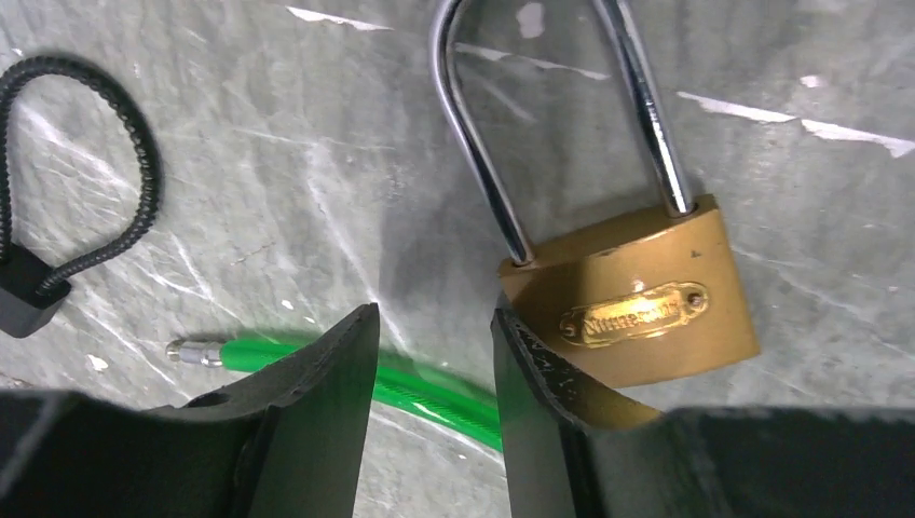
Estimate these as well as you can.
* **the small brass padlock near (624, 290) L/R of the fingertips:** Right.
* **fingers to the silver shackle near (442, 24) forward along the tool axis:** 0.032 metres.
